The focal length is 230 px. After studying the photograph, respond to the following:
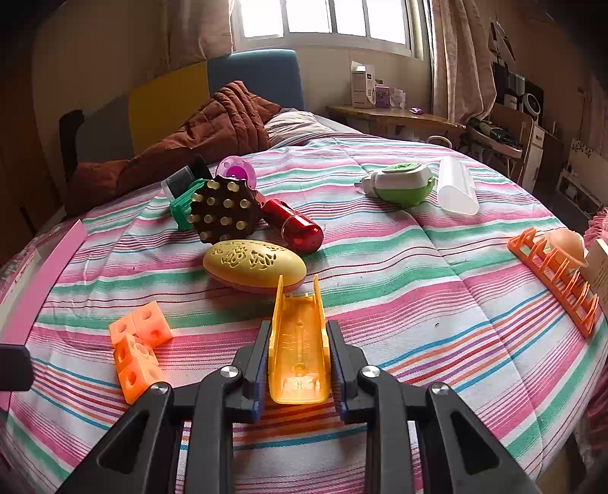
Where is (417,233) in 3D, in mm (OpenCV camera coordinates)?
(107, -29, 189)

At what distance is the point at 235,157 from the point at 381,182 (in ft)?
0.57

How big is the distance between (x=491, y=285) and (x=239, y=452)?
0.20 metres

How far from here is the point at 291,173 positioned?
314mm

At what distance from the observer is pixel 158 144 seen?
363 mm

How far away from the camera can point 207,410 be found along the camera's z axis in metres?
0.06

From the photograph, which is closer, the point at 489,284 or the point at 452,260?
the point at 489,284

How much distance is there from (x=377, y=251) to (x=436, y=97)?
152.7 cm

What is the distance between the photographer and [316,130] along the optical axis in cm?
48.5

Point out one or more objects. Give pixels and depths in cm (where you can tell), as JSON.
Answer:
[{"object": "orange rack", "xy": [555, 281]}, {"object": "clear cup", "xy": [456, 186]}, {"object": "orange cubes", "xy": [137, 346], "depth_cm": 10.4}, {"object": "yellow oval case", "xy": [255, 266], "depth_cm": 13.9}, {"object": "red handle", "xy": [294, 227], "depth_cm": 17.6}]

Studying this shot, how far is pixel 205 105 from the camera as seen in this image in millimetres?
499

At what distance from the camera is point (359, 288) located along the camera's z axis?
0.15 m

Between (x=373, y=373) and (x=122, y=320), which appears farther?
(x=122, y=320)

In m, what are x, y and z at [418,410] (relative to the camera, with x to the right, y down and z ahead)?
(0.041, 0.049, 0.060)

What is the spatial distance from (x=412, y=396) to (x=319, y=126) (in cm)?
59.3

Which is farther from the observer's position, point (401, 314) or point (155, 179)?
point (155, 179)

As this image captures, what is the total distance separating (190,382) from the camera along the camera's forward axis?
0.354 ft

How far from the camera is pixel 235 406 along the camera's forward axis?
64 mm
